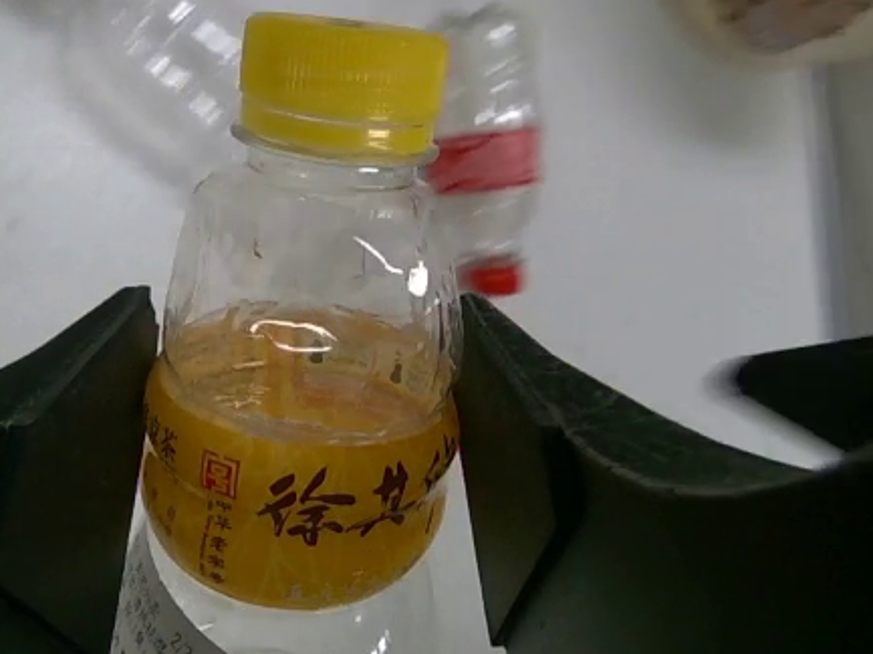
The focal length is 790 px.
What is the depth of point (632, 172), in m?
0.548
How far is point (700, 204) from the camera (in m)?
0.584
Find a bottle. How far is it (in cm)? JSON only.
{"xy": [303, 422], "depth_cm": 10.9}
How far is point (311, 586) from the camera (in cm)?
11.1
